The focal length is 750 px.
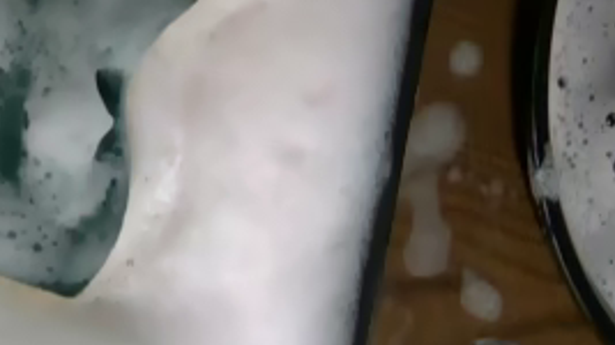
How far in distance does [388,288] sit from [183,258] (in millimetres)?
100

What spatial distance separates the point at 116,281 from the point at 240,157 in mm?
61

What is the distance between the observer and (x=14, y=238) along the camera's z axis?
237 millimetres

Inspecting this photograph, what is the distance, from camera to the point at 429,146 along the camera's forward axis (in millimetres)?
319

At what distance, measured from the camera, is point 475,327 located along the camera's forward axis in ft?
1.132

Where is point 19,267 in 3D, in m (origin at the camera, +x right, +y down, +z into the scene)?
(-0.096, 0.032, 0.240)

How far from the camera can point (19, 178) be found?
0.762ft

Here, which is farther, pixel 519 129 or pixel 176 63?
pixel 519 129

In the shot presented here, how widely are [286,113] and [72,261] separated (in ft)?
0.291

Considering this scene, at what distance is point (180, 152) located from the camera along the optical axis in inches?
10.08

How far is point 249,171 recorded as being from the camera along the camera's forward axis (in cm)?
26.2

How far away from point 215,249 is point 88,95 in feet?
0.235

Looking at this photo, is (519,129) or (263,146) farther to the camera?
(519,129)

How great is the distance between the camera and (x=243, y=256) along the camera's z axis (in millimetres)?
268

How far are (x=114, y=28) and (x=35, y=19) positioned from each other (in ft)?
0.082

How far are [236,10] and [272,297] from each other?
0.103m

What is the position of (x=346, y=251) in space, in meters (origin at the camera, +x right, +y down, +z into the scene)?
(0.012, 0.028, 0.276)

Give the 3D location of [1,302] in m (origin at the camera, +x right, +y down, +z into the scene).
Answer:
(-0.104, 0.045, 0.243)

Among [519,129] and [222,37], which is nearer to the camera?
[222,37]

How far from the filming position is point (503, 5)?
315 millimetres

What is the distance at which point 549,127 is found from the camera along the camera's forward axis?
324 mm
